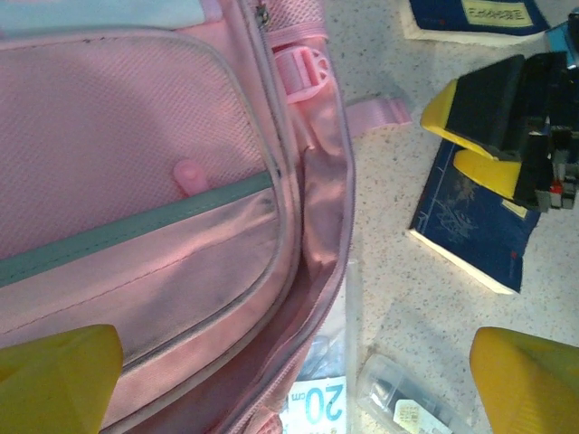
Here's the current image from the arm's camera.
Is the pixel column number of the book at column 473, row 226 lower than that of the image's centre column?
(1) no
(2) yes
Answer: (1)
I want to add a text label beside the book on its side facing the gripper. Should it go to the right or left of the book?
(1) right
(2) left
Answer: (2)
